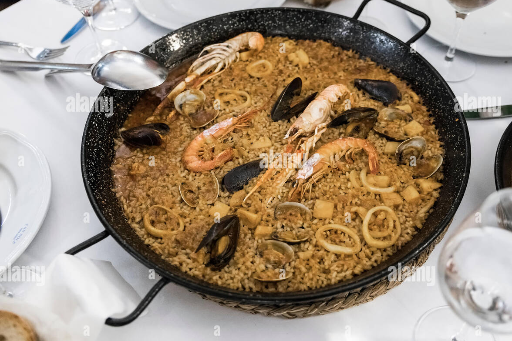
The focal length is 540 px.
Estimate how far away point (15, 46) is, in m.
0.720
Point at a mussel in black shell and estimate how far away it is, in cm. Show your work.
Position in the image: (221, 241)
Opposite edges: (211, 268), (231, 215)
Size in the image = sqrt((231 - 211)^2 + (268 - 215)^2) = 57 px
Physical size: about 5.6 cm
Distance from the camera = focal length * physical size / size in the image = 540 * 5.6 / 57 = 53.1 cm
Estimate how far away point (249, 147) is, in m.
0.622
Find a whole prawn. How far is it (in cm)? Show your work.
Position in the image: (302, 135)
Opposite edges: (244, 201), (341, 84)
Size in the image = sqrt((341 - 244)^2 + (201 - 84)^2) = 152 px
Physical size: about 17.6 cm
Distance from the camera = focal length * physical size / size in the image = 540 * 17.6 / 152 = 62.5 cm
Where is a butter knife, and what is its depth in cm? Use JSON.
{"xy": [496, 111], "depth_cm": 65.8}
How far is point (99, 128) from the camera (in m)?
0.601
